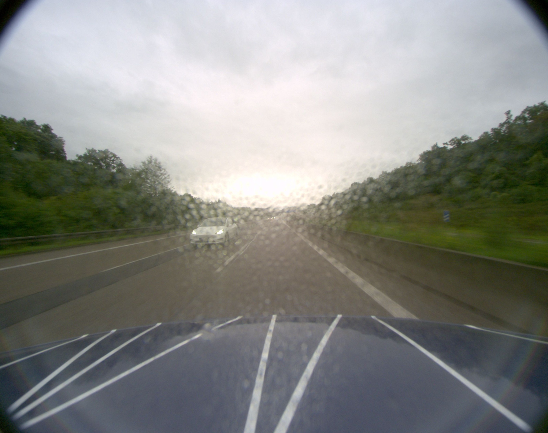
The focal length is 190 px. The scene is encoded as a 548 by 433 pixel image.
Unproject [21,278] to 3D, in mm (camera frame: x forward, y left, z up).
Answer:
(5803, 7641, -1819)

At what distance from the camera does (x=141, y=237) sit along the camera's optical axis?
17.2 meters

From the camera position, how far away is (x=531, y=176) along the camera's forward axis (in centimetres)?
2852

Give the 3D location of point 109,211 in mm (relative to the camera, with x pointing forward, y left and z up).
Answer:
(18383, 15819, 687)

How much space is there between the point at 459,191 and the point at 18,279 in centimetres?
5307

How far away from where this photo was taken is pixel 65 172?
111ft

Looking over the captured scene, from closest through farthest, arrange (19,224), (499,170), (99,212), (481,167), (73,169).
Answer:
(19,224), (99,212), (499,170), (73,169), (481,167)

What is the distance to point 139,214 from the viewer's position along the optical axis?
22.8 meters

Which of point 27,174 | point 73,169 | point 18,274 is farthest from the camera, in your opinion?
point 73,169

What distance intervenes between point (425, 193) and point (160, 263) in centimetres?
5528

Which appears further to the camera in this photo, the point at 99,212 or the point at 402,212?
the point at 402,212

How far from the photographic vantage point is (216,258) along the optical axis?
799 centimetres

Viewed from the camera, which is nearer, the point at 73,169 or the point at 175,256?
the point at 175,256

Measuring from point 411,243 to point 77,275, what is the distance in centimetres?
1026

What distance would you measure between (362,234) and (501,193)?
139ft

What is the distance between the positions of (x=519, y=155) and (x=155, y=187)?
57.4 meters

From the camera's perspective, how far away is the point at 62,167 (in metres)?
31.5

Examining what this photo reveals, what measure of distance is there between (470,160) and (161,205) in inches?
2489

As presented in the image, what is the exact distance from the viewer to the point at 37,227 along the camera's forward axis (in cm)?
1308

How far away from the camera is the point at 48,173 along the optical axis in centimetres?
2578

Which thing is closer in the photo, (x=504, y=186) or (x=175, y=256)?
(x=175, y=256)

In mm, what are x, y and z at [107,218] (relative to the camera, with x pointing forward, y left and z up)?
(17880, 15570, 15)

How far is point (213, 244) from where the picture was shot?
1013 cm
